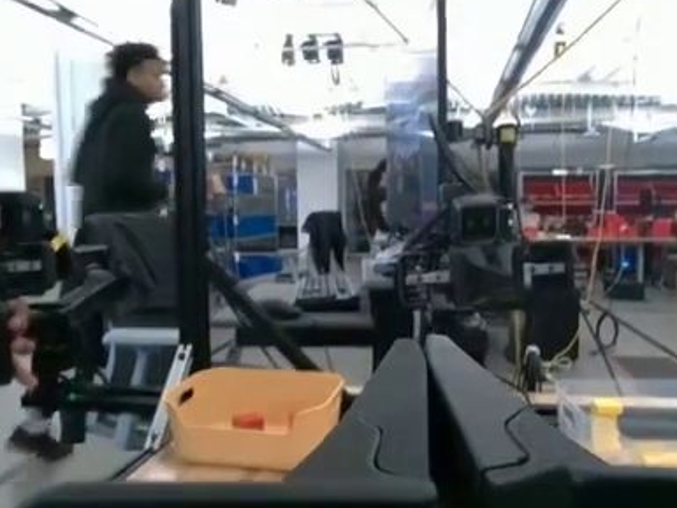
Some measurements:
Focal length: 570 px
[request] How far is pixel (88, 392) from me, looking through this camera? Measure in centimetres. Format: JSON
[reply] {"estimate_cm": 88.5}
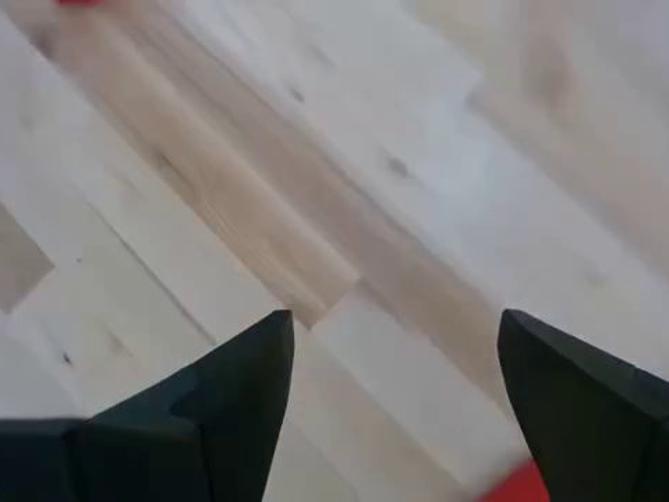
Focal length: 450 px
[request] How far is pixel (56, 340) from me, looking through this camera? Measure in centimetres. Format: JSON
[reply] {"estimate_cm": 29.1}
